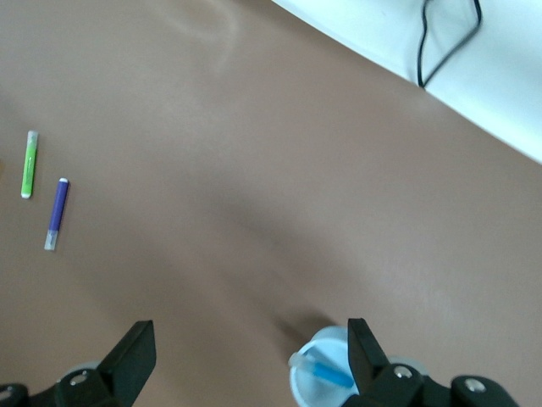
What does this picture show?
A robot gripper is above a tan surface with a green marker and a blue marker lying on it, and a pale blue cup holding a blue pen-like object near the bottom edge.
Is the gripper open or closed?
The gripper is open.
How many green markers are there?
Just one
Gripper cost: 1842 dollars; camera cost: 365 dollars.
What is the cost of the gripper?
1842 dollars
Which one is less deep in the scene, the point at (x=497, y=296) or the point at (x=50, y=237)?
The point at (x=497, y=296)
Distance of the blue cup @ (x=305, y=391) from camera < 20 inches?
Yep
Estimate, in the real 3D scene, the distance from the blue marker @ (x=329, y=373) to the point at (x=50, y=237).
20.9 inches
